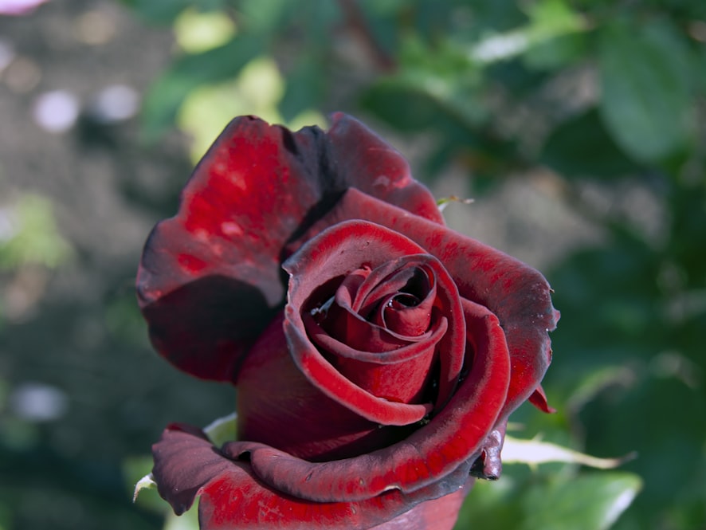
- The inner petal spiral or the outer rose petal at (254, 231): which one is farther away from the camera?
- The outer rose petal.
- Measure how much further back the green leaf at (551, 502) is relative to the red rose at (335, 334).
- Roughly 6.9 centimetres.
- Can you see whether the spot at (343, 145) or the spot at (664, 60) is farther from the camera?
- The spot at (664, 60).
- What's the depth to the spot at (190, 212)?
- Roughly 21.7 centimetres.
- From the camera's point of view, is the spot at (303, 264) more than 9 centimetres away? Write 1 for yes and 0 for no.
- 1
